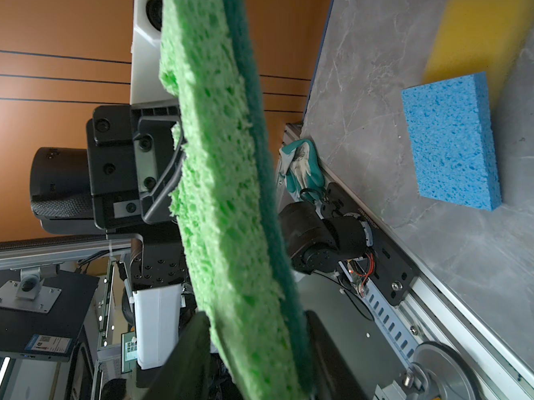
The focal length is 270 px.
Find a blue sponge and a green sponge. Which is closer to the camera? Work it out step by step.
Blue sponge: at (447, 106), depth ≈ 26.1 cm
Green sponge: at (224, 210), depth ≈ 6.7 cm
Depths: 6.7 < 26.1
Closer to the camera: green sponge
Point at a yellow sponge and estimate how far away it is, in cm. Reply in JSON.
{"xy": [487, 20], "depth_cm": 24.5}
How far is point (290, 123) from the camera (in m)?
0.67
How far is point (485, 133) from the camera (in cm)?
24.4
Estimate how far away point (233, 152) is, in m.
0.07
